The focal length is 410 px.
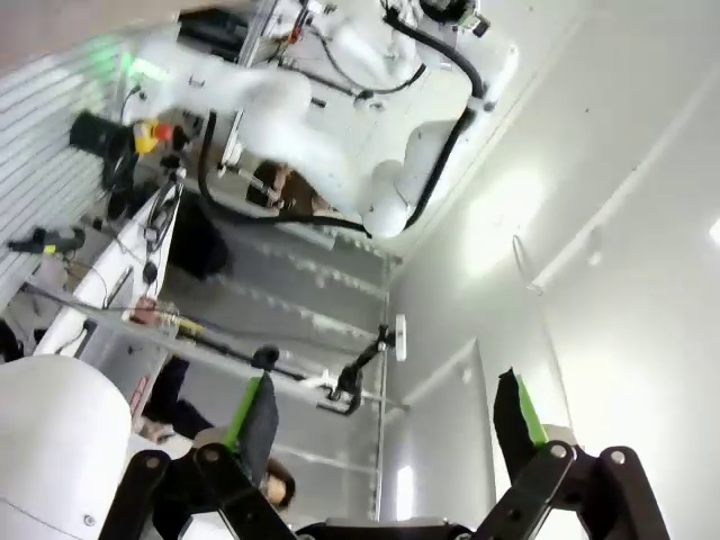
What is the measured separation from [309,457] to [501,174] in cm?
264.6

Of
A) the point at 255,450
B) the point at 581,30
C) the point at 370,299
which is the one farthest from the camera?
the point at 370,299

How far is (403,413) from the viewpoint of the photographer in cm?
310.8

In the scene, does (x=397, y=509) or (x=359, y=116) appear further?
(x=359, y=116)

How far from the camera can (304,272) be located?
12.653 feet

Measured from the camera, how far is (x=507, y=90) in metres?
3.229

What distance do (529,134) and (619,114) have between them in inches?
39.76

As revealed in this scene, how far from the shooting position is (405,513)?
2.457 m

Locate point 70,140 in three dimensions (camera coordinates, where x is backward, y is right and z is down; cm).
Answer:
(-60.2, -55.7, -25.9)

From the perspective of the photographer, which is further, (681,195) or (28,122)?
(681,195)

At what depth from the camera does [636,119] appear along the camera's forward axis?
184.7cm

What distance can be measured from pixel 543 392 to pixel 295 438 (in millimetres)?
1679

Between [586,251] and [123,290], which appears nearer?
[123,290]

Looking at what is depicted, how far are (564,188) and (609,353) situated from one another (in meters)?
1.189

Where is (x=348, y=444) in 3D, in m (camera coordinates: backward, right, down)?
(-2.773, -0.108, 1.218)

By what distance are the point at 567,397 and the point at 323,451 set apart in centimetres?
169.8

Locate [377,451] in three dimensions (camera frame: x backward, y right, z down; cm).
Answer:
(-282.9, 10.6, 129.9)

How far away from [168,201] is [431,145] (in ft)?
2.651

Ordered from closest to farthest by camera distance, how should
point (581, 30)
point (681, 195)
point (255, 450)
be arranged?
point (255, 450), point (681, 195), point (581, 30)

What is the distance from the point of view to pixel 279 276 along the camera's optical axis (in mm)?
3694

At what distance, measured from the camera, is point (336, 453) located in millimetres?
2690

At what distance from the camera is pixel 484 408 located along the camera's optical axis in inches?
89.11

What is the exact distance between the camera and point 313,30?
1710 millimetres
